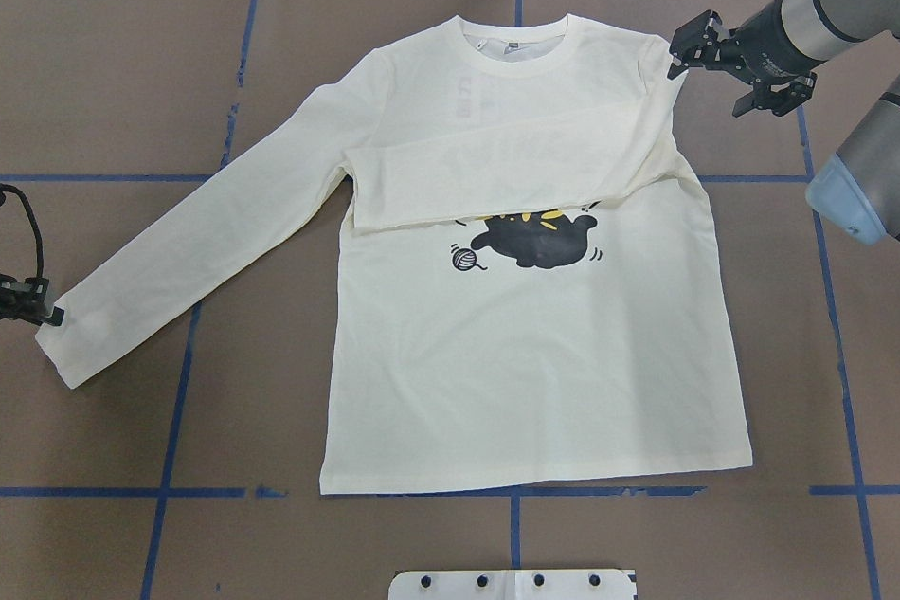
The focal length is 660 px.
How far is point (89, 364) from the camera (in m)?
0.791
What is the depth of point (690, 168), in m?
0.888
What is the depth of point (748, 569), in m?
0.733
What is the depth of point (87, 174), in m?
0.892
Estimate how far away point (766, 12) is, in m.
0.610
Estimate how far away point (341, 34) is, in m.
0.981
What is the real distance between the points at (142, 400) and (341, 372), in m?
0.237
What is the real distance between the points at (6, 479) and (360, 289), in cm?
44.5
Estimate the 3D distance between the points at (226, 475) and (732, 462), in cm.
58.3
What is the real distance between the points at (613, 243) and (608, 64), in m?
0.282
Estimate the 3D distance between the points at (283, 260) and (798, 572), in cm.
71.5
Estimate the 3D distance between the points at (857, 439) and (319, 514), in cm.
63.1
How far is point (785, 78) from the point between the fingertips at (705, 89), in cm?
13.8
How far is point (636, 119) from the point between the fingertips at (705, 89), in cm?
16.8
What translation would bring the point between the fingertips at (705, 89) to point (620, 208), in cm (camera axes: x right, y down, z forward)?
-8.3, 12.8, 11.8
